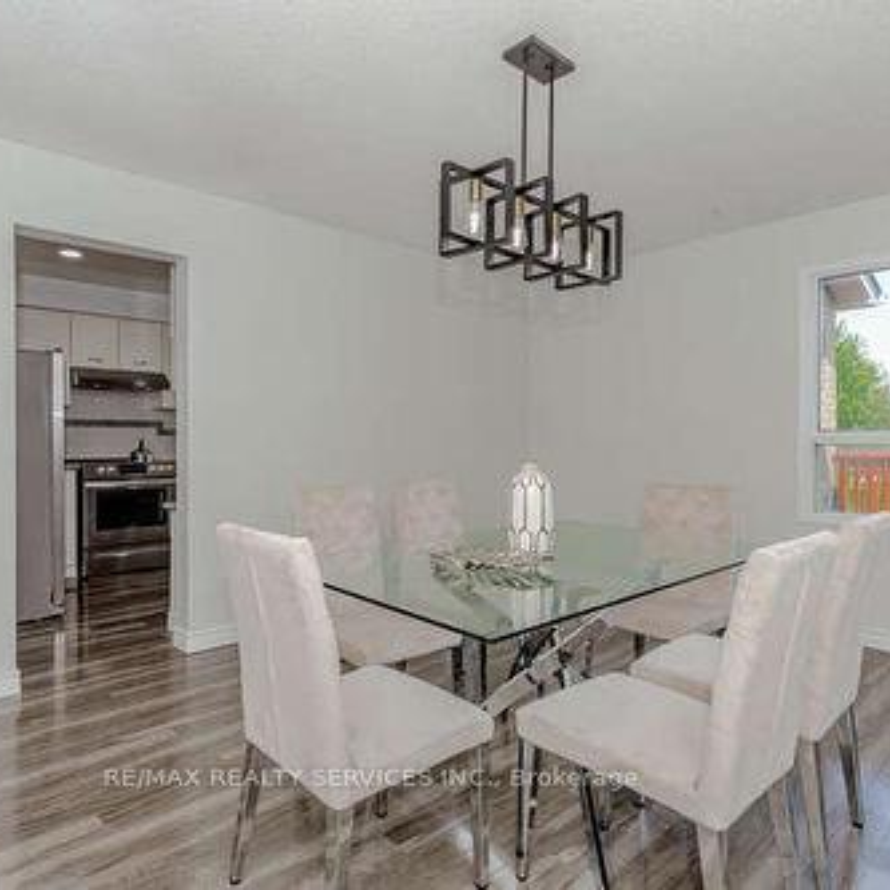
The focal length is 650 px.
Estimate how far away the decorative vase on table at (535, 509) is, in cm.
234.0
